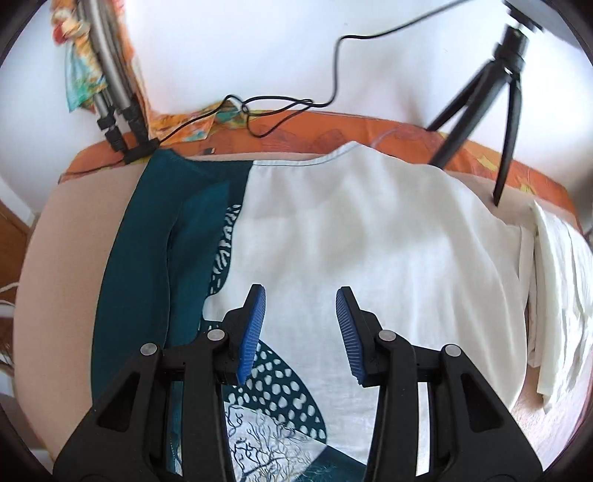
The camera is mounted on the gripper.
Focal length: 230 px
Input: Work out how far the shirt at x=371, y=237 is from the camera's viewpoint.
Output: Depth: 16.6 centimeters.
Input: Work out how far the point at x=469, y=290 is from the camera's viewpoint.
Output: Depth: 14.9 centimeters.
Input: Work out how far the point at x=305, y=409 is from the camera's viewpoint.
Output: Depth: 11.5 centimeters.
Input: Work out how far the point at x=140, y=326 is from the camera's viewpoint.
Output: Depth: 14.1 centimeters.
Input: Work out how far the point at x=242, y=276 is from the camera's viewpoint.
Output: Depth: 16.1 centimeters.
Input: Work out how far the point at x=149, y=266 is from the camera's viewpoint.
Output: Depth: 16.6 centimeters.
